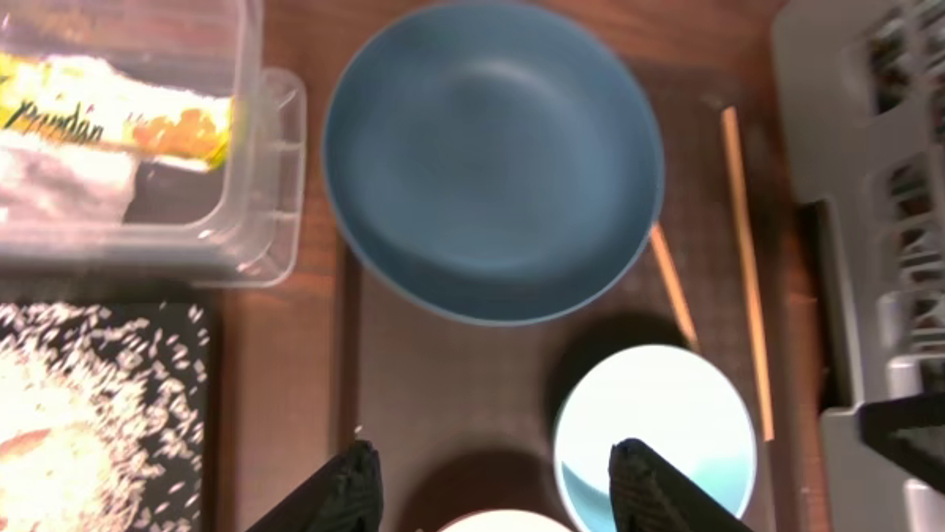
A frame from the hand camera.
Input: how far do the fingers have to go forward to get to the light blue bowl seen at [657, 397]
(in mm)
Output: 187
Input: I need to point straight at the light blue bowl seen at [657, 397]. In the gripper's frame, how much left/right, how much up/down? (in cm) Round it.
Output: 10 right; 13 down
